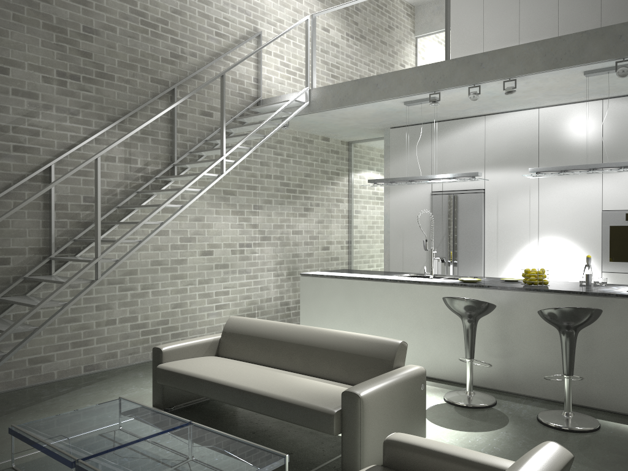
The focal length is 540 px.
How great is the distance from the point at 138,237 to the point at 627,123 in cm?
557

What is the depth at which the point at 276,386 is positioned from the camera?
373 centimetres

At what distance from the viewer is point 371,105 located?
657 centimetres

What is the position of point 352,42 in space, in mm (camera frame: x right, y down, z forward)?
(653, -3288, 9272)

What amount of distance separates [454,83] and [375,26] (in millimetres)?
4677

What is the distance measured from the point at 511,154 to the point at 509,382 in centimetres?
309

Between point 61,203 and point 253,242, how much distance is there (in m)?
2.70

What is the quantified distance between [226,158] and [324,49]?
2825 millimetres

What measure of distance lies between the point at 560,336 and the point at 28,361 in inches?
187

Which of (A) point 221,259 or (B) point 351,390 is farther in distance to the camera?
(A) point 221,259

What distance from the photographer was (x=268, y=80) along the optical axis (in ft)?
25.2

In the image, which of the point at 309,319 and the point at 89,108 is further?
the point at 309,319

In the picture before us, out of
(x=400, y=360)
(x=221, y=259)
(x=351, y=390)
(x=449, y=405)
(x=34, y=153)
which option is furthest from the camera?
(x=221, y=259)

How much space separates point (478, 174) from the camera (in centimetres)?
581

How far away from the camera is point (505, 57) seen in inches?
211

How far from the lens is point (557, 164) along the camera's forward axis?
21.3 feet

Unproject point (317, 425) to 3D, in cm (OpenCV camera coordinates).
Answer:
(2, 116, 331)

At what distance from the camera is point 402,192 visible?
7.83 metres

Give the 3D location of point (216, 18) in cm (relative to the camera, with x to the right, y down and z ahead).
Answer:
(-124, -277, 695)

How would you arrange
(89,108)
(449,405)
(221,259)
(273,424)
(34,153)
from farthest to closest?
(221,259), (89,108), (34,153), (449,405), (273,424)

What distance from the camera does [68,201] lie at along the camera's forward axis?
5.46m

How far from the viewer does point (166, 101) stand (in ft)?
20.9

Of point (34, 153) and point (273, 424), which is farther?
point (34, 153)
